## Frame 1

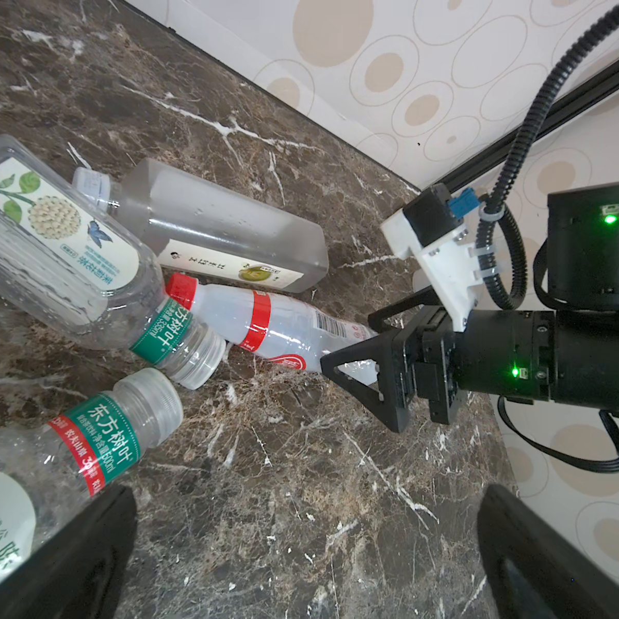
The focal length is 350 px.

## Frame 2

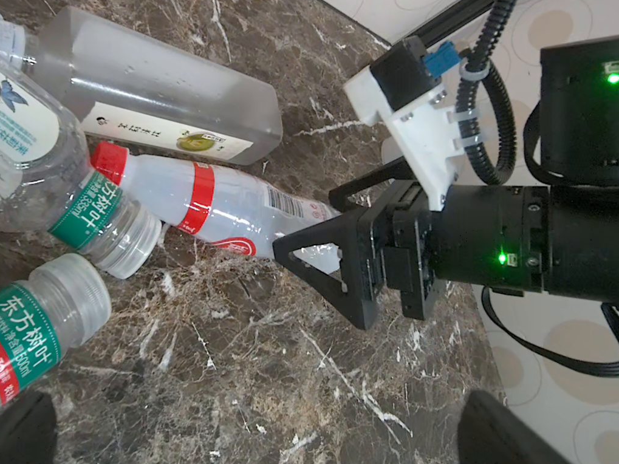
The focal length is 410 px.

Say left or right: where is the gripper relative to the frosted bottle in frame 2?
Right

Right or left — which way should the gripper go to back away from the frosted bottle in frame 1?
Right

